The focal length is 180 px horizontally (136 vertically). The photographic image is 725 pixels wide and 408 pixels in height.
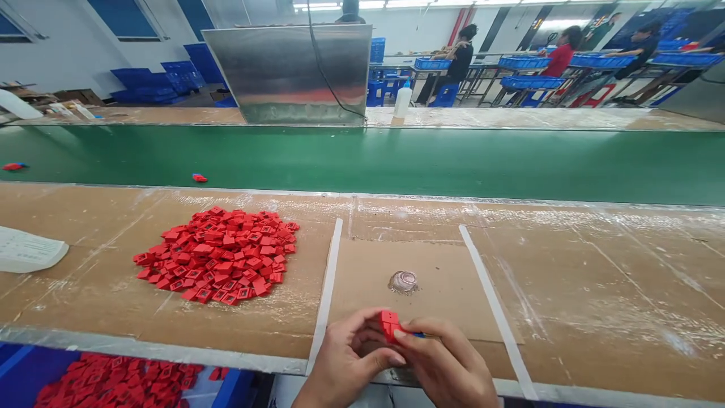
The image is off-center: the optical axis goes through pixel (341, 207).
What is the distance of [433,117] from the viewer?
0.968 meters

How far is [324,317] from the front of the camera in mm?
276

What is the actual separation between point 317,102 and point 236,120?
509 millimetres

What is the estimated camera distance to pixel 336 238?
385 mm

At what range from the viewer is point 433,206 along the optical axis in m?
0.454

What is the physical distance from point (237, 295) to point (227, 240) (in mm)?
121

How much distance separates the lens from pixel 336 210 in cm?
44.5

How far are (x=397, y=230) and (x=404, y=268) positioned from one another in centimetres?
10.7

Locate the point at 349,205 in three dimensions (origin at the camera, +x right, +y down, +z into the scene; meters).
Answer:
(0.020, -0.007, 0.457)

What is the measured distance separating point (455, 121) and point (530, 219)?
2.596ft

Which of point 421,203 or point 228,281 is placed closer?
point 228,281

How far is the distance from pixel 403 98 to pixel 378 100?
9.612 ft

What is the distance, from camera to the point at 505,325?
267 mm

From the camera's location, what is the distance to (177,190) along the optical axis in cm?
53.6

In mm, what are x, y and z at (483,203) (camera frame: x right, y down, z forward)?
(366, -15, 466)

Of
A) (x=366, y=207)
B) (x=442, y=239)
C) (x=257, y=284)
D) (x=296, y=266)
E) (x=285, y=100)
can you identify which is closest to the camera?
(x=257, y=284)

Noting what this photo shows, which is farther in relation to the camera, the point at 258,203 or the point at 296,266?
the point at 258,203

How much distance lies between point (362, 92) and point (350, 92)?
53 mm

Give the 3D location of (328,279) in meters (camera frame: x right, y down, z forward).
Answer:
(-0.023, 0.168, 0.319)

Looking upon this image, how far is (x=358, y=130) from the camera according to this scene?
0.854 m

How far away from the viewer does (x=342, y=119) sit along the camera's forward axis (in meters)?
0.877

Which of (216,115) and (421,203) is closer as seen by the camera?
(421,203)

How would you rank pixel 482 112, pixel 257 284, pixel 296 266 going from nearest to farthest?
pixel 257 284 < pixel 296 266 < pixel 482 112
